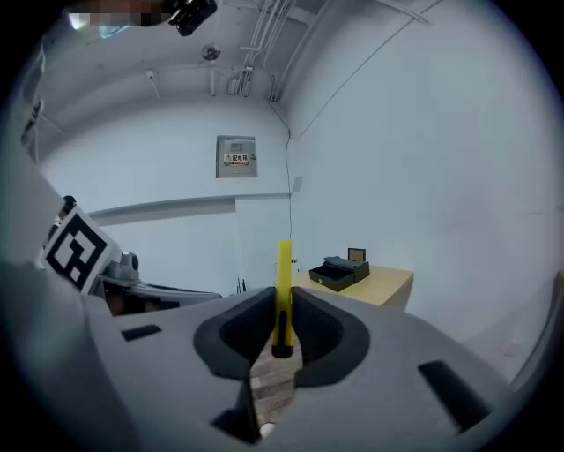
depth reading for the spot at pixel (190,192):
3.8 feet
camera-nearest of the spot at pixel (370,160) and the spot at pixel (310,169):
The spot at pixel (370,160)
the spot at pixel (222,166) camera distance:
4.4 feet
